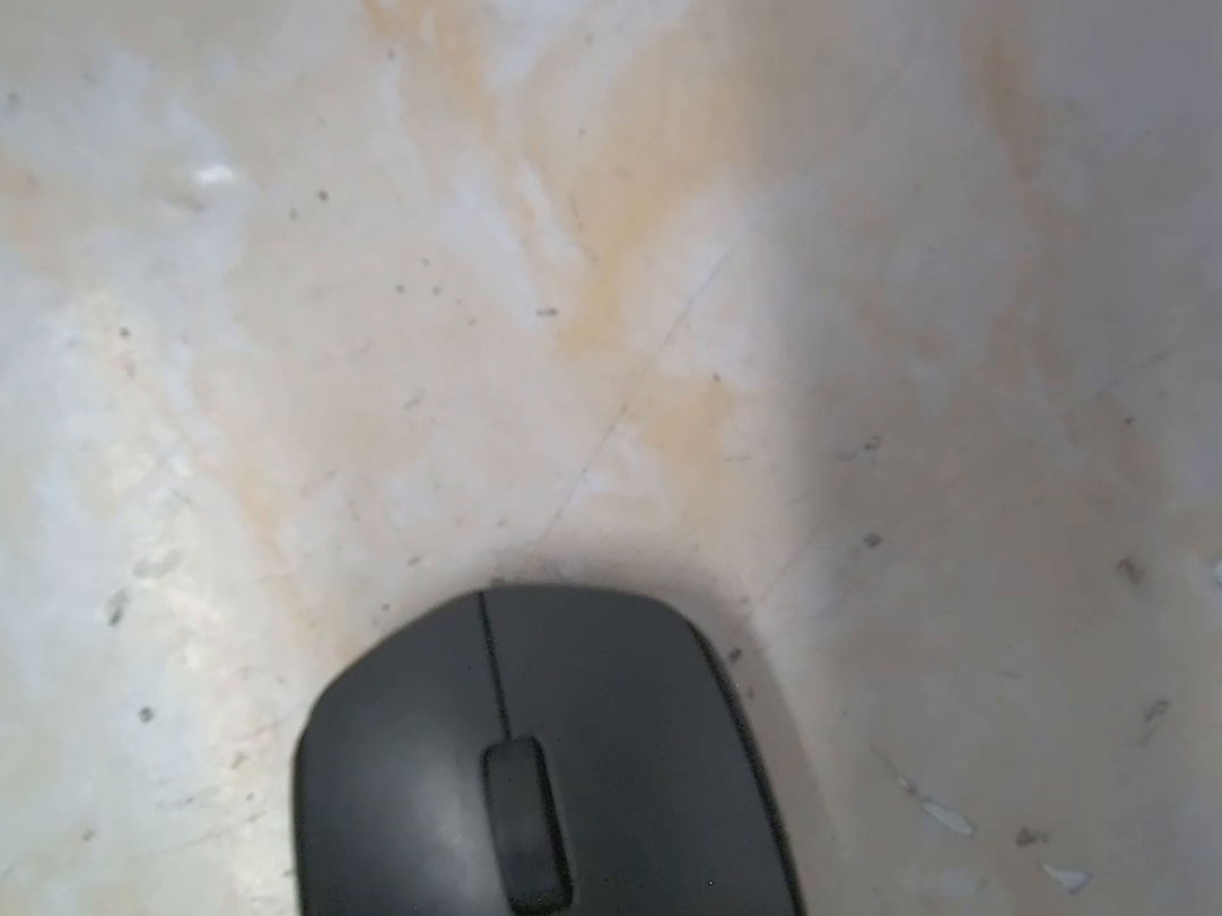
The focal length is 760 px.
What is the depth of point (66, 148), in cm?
8.6
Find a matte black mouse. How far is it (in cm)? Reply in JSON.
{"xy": [549, 899], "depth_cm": 7.8}
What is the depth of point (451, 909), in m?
0.08
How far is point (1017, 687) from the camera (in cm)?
10.4
